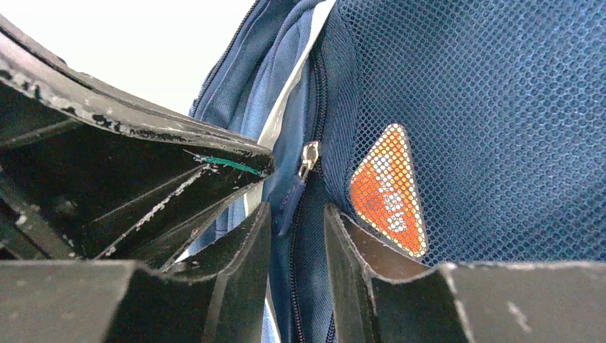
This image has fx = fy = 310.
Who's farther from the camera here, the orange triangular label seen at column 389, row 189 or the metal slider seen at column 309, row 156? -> Farther: the metal slider
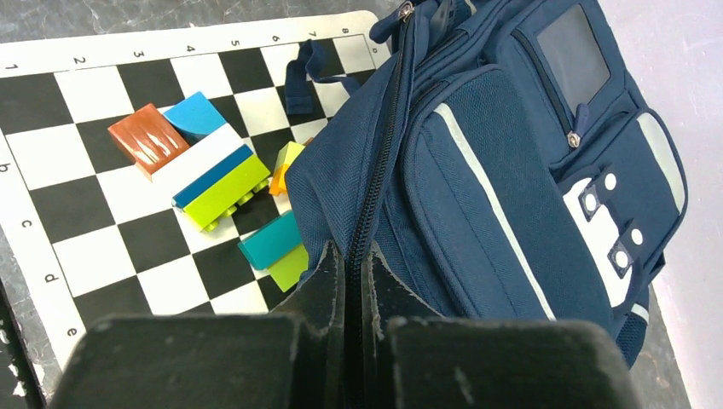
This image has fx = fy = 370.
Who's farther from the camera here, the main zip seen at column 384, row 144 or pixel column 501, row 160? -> Farther: pixel column 501, row 160
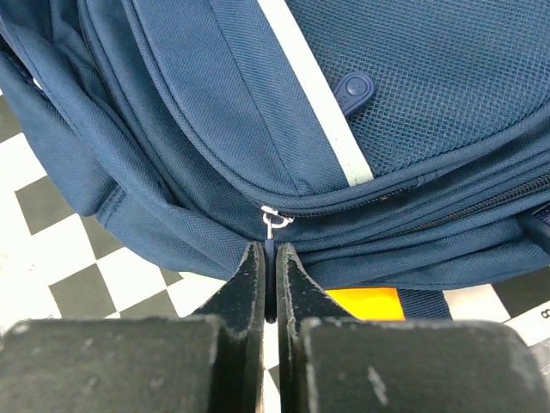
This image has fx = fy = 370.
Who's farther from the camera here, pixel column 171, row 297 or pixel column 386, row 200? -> Farther: pixel column 171, row 297
